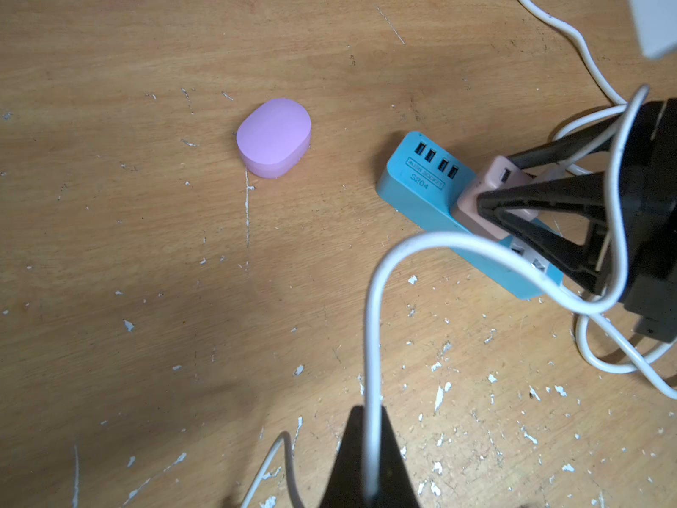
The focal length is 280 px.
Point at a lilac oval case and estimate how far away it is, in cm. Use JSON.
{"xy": [274, 131], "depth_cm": 20.6}
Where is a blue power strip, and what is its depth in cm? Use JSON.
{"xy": [424, 178], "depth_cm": 21.4}
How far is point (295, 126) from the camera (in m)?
0.21
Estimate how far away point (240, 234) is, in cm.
20.5
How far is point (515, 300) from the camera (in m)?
0.24
